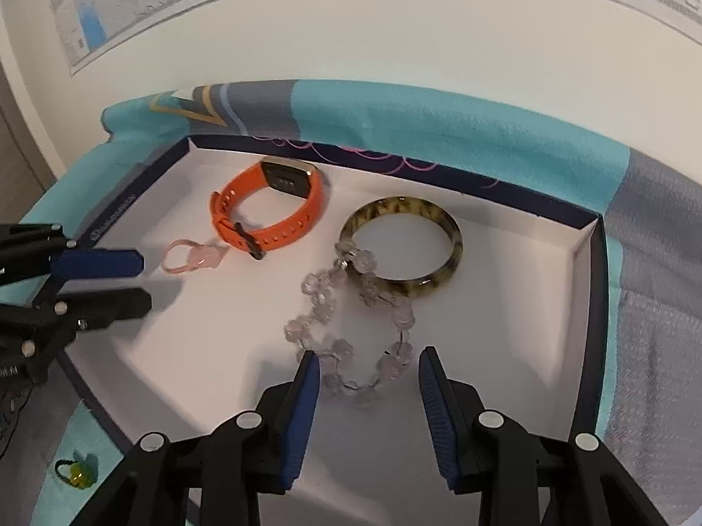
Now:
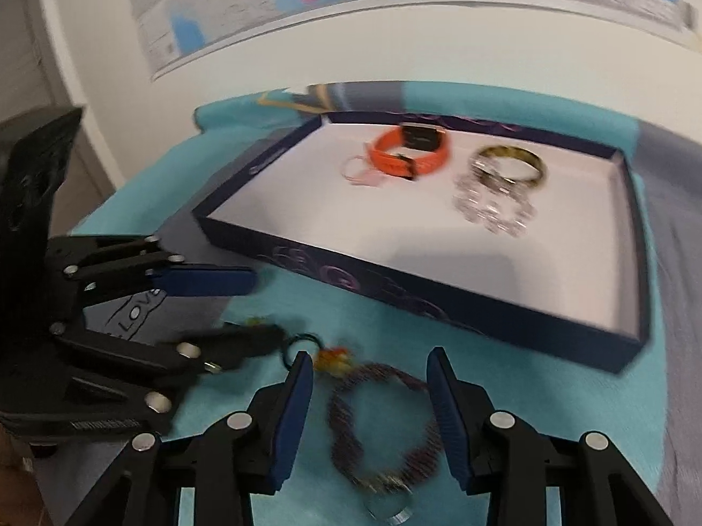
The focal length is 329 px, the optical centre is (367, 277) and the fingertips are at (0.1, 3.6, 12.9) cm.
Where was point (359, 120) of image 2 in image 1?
[224, 146]
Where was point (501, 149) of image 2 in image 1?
[398, 201]
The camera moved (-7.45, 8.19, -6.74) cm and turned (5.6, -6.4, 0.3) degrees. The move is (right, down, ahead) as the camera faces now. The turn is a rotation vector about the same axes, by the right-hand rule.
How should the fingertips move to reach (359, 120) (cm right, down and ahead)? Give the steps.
Same point in image 1: (224, 146)
Lens distortion: too large to triangulate
Estimated depth: about 30.7 cm
Right of the camera: about -0.8 cm
Down from the camera: about -16.0 cm
From the fingertips = (right, down, depth) - fingertips = (-0.8, -16.0, 30.7) - (0.1, 3.6, 12.9) = (-0.9, -19.6, 17.8) cm
Between the fingers? no
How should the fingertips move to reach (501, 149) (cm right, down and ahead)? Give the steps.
Same point in image 1: (398, 201)
Lens distortion: too large to triangulate
Estimated depth: about 24.7 cm
Right of the camera: about 11.4 cm
Down from the camera: about -10.9 cm
From the fingertips = (right, down, depth) - fingertips = (11.4, -10.9, 24.7) - (0.1, 3.6, 12.9) = (11.3, -14.5, 11.8) cm
Between the fingers? no
